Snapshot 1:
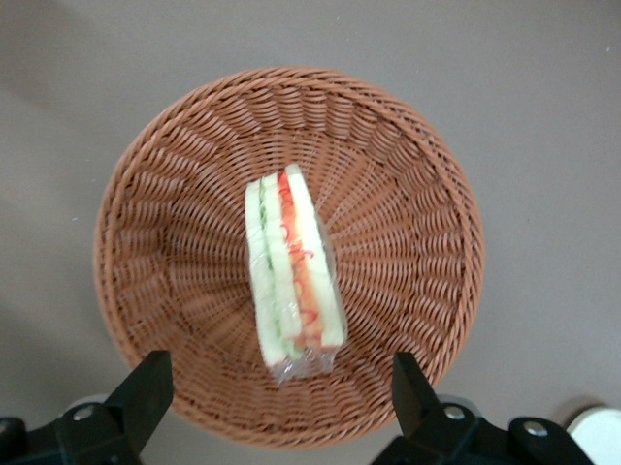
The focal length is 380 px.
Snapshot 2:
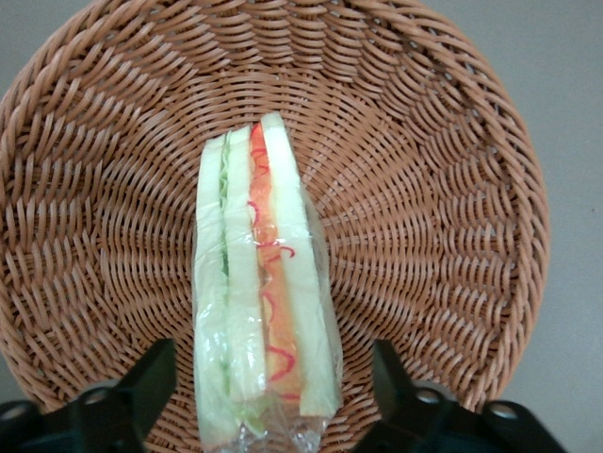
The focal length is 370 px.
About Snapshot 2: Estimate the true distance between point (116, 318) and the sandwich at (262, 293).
15.2 cm
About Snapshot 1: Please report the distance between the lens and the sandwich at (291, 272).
23.3 cm
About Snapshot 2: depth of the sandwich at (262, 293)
13.5 cm
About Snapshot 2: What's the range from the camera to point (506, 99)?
17.2 cm
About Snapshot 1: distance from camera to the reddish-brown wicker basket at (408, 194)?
31.5 cm
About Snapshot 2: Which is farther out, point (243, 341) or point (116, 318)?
Point (116, 318)
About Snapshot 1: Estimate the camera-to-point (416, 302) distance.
32.1 cm
